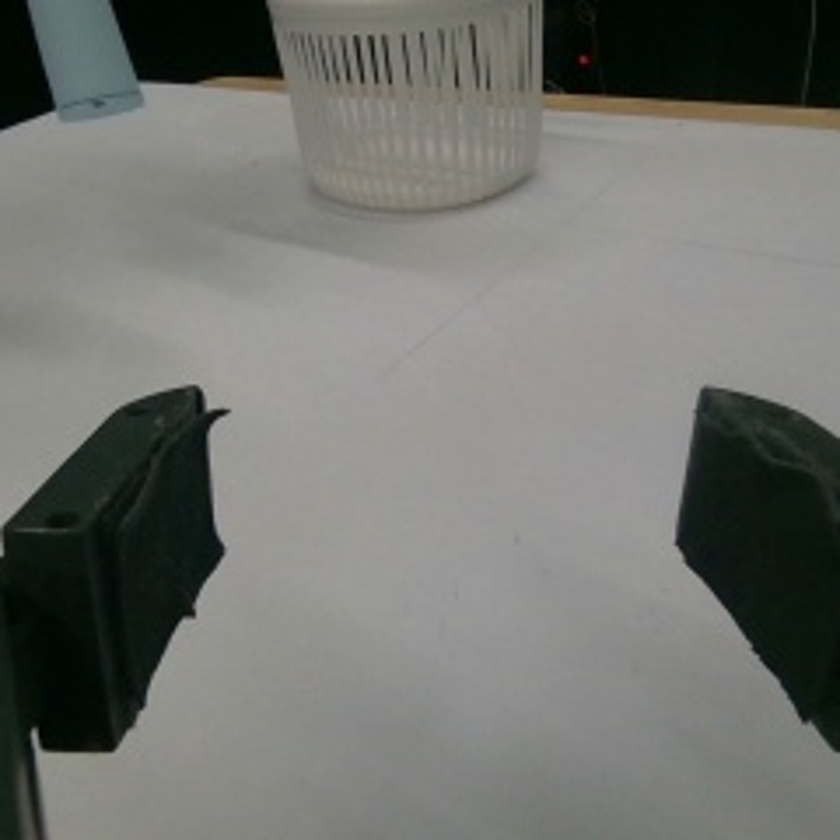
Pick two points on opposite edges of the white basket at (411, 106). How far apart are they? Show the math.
Real span ≈ 11.9 cm
Opposite edges: (292, 106), (540, 106)
Span in the image = 540 - 292 = 248 px
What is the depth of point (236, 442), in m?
0.24
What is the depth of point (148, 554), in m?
0.08
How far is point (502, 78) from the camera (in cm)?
33.2
